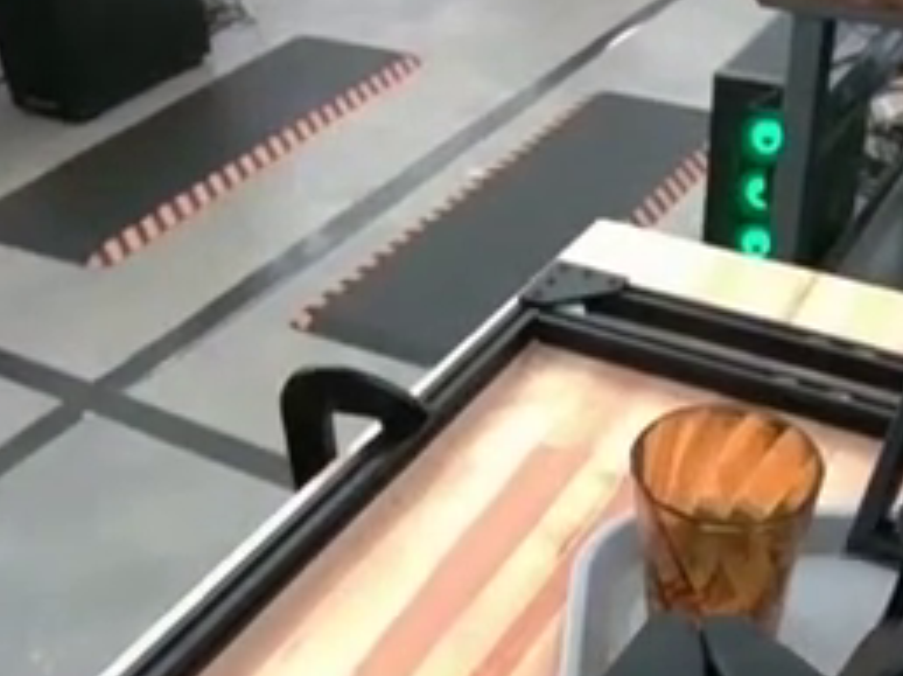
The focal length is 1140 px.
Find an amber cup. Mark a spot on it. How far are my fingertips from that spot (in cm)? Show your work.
Where the fingertips would meet: pixel (708, 669), depth ≈ 11.0 cm
Amber cup: pixel (729, 467), depth ≈ 54.5 cm
Ahead = object depth - fingertip depth = 54.5 - 11.0 = 43.5 cm
Right of the fingertips ≈ 5.1 cm
Down from the fingertips ≈ -2.1 cm
Total distance = √(ahead² + right² + down²) = √(43.5² + 5.1² + (-2.1)²) = 43.8 cm
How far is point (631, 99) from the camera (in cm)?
348.9
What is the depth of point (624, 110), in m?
3.416
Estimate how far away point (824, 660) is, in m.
0.591
